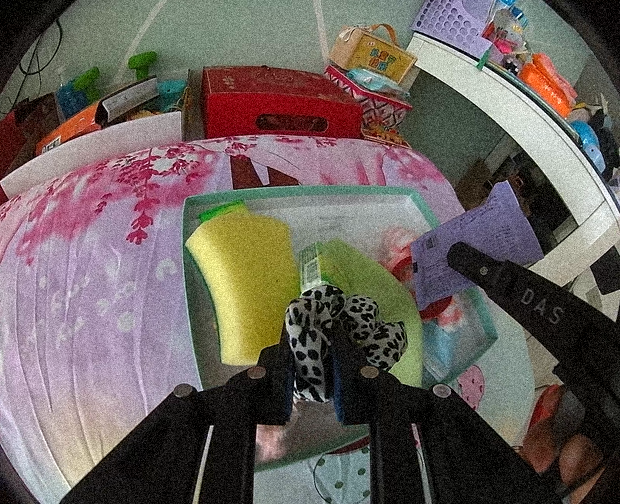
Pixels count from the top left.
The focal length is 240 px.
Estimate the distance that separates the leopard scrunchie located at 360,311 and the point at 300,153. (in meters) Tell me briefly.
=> My estimate is 0.273 m.
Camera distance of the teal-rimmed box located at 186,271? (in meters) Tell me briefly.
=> Roughly 0.167 m.
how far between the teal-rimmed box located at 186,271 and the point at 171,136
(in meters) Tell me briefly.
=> Roughly 0.265 m.
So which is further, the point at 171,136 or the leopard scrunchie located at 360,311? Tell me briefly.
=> the point at 171,136
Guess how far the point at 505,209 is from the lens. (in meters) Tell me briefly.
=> The point at 505,209 sits about 0.110 m away.
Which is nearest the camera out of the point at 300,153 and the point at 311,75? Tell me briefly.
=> It looks like the point at 300,153 is nearer.
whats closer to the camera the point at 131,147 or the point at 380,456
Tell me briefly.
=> The point at 380,456 sits closer.
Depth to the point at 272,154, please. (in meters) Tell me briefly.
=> Somewhere near 0.303 m.
